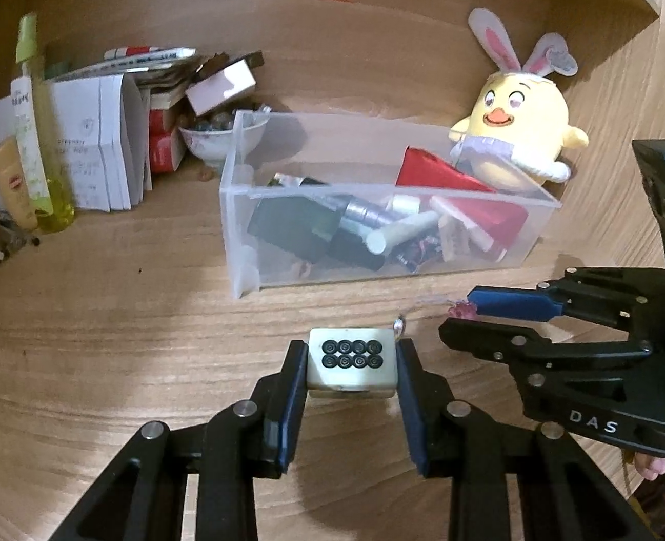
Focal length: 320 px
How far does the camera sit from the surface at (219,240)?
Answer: around 24.1 centimeters
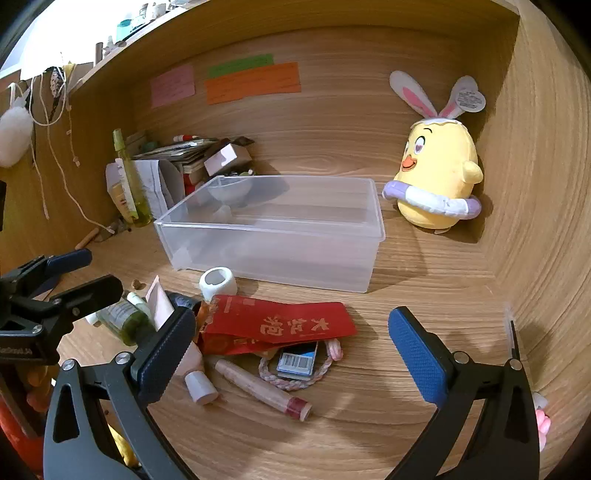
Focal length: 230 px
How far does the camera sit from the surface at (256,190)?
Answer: around 36.6 centimeters
